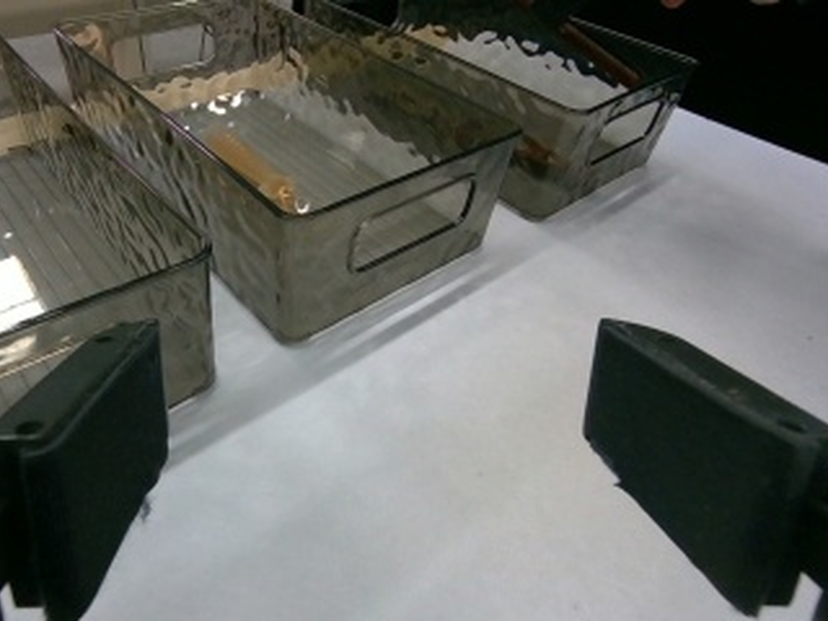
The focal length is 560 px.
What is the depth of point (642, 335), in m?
0.086
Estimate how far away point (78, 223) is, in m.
0.326
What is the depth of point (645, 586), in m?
0.202
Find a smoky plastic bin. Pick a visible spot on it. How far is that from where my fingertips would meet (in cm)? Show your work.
Where the fingertips would meet: pixel (381, 348), depth ≈ 11.4 cm
Smoky plastic bin: pixel (324, 161), depth ≈ 40.2 cm
Forward = object depth - fingertip depth = 40.2 - 11.4 = 28.8 cm
Right of the fingertips ≈ -1.6 cm
Down from the fingertips ≈ -11.4 cm
Total distance = √(forward² + right² + down²) = √(28.8² + (-1.6)² + (-11.4)²) = 31.0 cm
